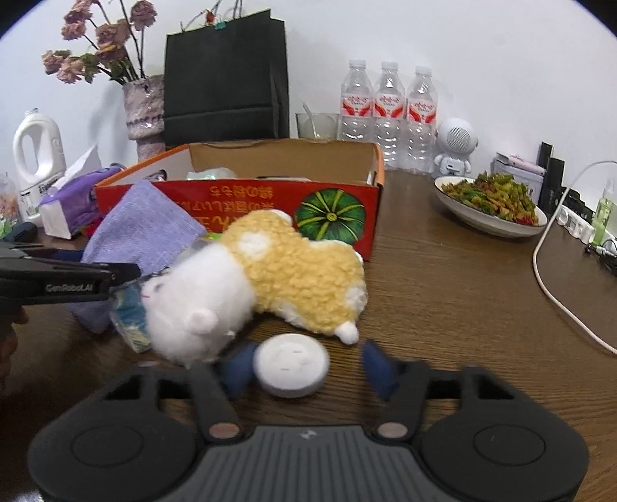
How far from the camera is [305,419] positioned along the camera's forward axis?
0.14m

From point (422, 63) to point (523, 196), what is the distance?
35.0 cm

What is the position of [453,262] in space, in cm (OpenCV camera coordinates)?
(14.2, -1.5, 25.8)

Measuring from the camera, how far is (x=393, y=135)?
19.35 inches

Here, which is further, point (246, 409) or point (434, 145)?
point (434, 145)

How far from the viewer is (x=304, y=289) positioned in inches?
6.56

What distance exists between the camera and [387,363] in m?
0.10

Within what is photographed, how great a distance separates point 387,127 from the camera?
48.1cm

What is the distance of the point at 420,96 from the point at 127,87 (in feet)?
2.07

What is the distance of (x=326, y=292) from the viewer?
0.541 feet

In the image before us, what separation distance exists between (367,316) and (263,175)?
345mm

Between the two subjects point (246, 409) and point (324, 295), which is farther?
point (324, 295)

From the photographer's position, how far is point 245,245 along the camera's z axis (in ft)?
0.56

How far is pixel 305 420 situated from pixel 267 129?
0.49 m

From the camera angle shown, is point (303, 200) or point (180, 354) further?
point (303, 200)

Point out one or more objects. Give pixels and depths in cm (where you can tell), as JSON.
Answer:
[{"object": "yellow-and-white plush toy", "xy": [270, 277], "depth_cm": 16.8}, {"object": "white speaker", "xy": [455, 147], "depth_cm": 45.1}, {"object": "white cable", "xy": [553, 299]}, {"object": "red cardboard box", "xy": [246, 193], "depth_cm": 23.8}, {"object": "white round disc", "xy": [291, 365], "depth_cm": 12.3}, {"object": "purple cloth pouch", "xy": [142, 232], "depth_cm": 22.5}]

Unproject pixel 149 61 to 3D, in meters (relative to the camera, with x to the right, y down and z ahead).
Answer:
(-0.425, -0.574, 0.510)

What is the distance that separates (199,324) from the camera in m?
0.13
